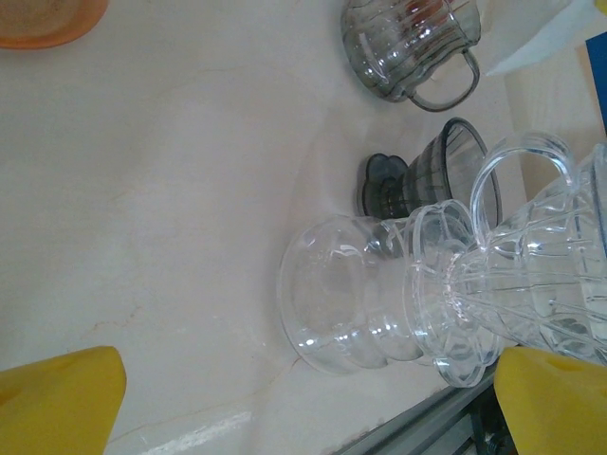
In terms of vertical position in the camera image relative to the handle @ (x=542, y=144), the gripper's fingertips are further down.
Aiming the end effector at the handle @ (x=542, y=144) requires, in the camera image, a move up.
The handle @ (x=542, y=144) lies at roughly 130 mm from the camera.
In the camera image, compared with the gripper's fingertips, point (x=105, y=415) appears lower.
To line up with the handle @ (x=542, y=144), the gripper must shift right.
